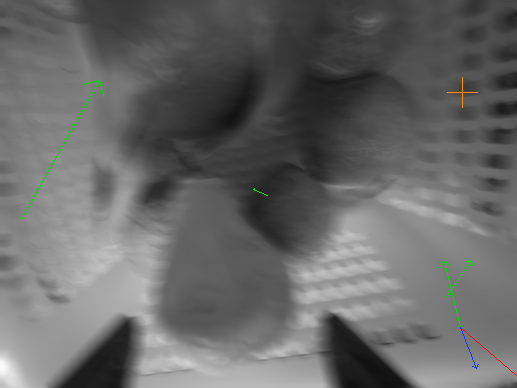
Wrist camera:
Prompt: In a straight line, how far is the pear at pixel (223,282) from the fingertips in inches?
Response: Approximately 0.8 inches

